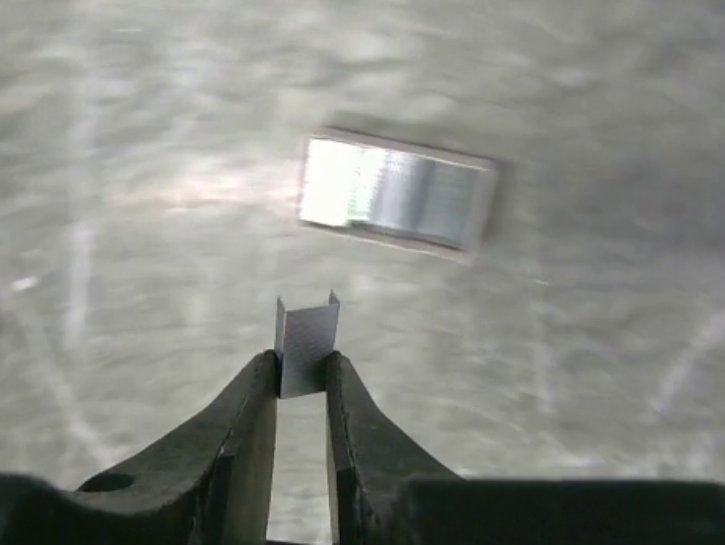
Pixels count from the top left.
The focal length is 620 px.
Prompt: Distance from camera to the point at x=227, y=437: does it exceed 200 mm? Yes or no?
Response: no

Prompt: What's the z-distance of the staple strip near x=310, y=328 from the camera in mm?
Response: around 144 mm

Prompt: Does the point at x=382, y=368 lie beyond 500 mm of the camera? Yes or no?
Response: no

